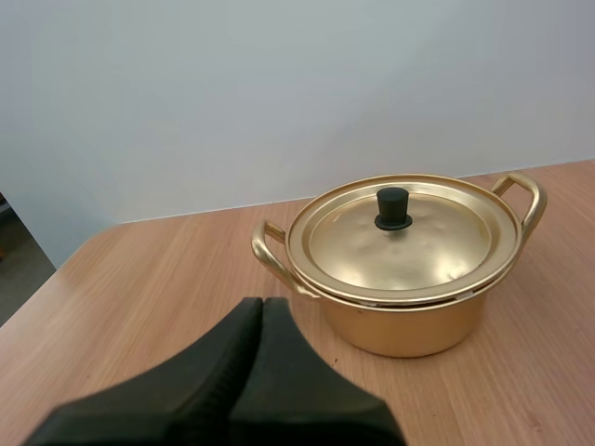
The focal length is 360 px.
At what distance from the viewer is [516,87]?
0.419 m

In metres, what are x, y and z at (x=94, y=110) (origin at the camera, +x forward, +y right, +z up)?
(0.447, -0.262, 0.140)

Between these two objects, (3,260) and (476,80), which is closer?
(476,80)

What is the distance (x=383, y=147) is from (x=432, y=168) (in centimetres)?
7.3

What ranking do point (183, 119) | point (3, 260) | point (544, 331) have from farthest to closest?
point (3, 260)
point (183, 119)
point (544, 331)

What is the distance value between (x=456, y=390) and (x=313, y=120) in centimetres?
33.1

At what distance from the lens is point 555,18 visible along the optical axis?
0.382 m

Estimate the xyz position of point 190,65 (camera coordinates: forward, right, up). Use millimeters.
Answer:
(417, -132, 182)

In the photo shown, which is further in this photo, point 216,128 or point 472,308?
point 216,128

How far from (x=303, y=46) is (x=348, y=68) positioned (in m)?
0.056

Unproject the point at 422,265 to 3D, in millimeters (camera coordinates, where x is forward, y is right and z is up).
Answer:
(234, 77, -28)

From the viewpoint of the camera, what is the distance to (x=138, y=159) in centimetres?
48.2

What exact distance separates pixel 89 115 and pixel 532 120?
1.801 ft

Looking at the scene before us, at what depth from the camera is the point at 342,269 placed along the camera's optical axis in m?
0.248

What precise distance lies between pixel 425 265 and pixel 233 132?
315mm

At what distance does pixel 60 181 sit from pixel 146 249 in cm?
17.2

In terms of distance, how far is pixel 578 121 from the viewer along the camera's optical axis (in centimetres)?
43.6

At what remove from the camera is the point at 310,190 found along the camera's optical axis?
0.499 meters

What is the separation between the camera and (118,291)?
39.3 centimetres

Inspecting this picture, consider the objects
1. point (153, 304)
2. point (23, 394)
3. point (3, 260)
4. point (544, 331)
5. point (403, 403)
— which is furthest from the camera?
point (3, 260)

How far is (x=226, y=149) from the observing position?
47.2 centimetres

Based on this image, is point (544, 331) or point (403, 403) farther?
point (544, 331)

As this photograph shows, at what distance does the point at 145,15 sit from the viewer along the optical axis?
39.0 centimetres
